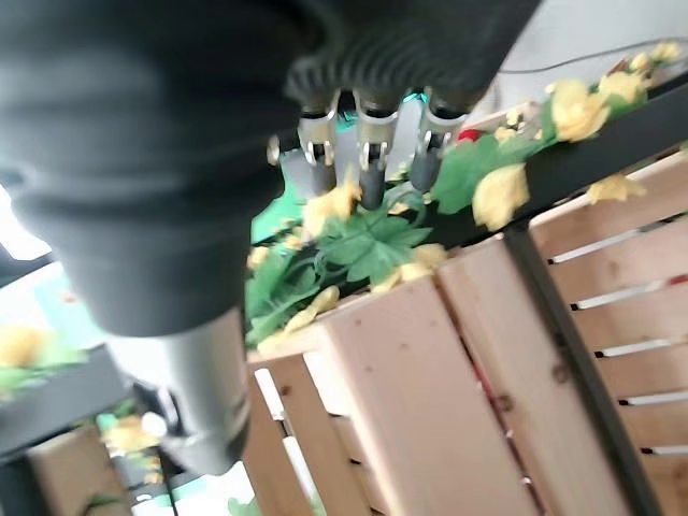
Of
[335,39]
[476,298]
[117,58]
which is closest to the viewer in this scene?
[117,58]

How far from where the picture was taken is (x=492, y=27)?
6.9 cm

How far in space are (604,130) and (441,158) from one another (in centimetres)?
10.3

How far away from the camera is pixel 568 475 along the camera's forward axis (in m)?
0.18

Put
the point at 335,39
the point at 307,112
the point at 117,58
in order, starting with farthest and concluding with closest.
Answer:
1. the point at 307,112
2. the point at 335,39
3. the point at 117,58

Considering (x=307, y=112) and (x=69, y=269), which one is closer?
(x=69, y=269)

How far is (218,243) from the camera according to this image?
0.190 feet

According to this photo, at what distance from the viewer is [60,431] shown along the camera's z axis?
0.707 ft

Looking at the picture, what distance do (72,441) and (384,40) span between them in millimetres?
295

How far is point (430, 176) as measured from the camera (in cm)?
16.4

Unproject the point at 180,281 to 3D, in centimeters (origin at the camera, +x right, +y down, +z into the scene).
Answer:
(-2.6, 0.1, 5.9)

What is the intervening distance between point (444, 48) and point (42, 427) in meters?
0.28

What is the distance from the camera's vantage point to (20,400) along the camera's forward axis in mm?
212

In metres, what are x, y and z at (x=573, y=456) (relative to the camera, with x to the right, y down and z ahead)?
(0.134, 0.099, 0.185)

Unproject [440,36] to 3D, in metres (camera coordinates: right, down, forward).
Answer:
(0.023, -0.048, 0.069)

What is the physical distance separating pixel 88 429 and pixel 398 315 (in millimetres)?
228

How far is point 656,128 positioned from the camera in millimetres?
179

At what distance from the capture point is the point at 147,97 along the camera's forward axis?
4.1 centimetres

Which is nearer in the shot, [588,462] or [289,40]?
[289,40]

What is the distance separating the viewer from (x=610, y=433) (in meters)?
0.19

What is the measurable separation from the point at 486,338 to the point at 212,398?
15.3 centimetres

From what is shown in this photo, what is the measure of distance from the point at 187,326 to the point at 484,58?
87mm

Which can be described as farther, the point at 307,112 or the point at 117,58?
the point at 307,112
